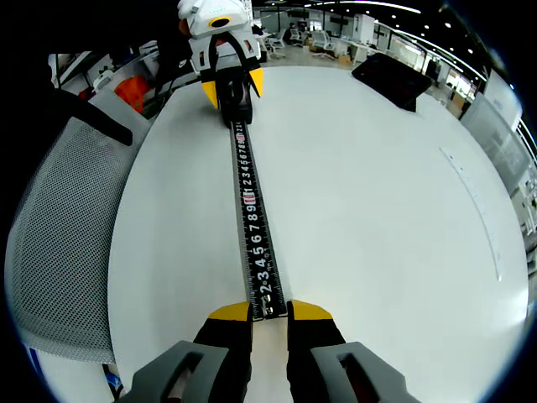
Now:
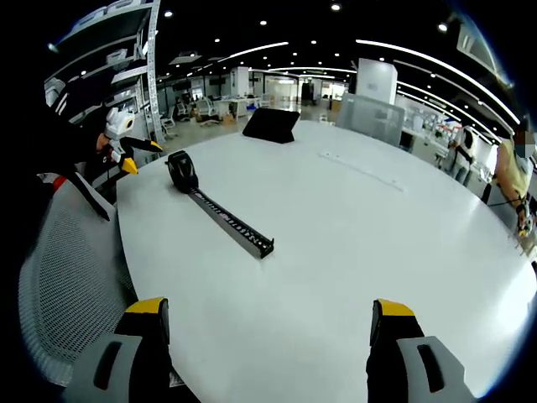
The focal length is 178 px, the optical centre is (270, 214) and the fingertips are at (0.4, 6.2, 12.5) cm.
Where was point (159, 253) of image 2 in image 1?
[150, 215]
